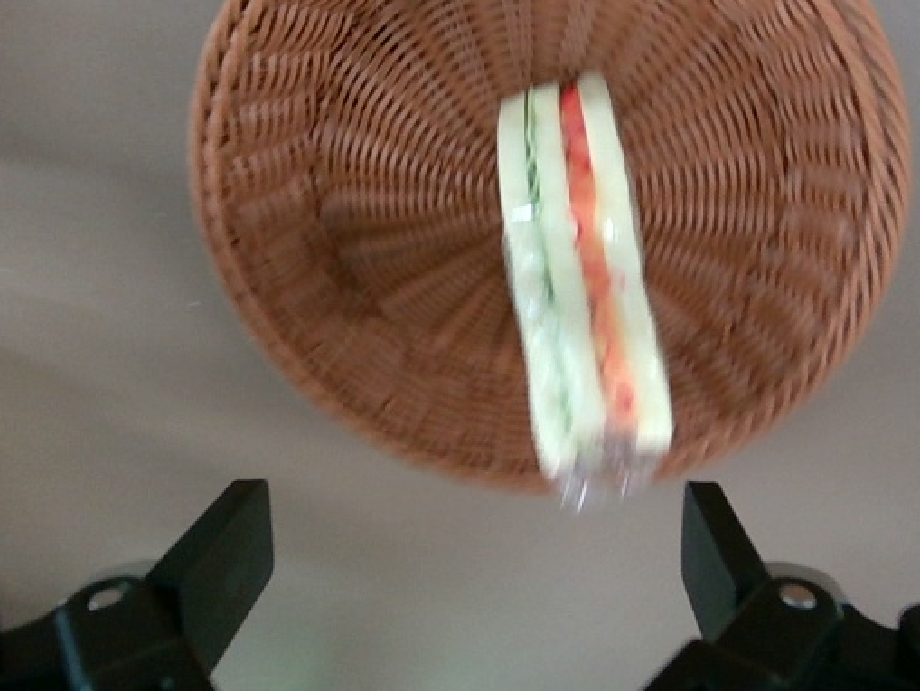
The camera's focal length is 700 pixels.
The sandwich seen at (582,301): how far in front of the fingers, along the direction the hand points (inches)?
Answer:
about 4 inches
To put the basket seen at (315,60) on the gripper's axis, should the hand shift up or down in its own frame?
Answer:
up
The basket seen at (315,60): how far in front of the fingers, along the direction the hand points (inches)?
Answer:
about 6 inches
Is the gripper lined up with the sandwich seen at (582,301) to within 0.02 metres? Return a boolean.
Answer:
false
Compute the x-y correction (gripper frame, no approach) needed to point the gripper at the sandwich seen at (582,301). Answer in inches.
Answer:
1 inch right, 1 inch up
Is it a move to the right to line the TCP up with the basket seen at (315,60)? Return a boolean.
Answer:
false
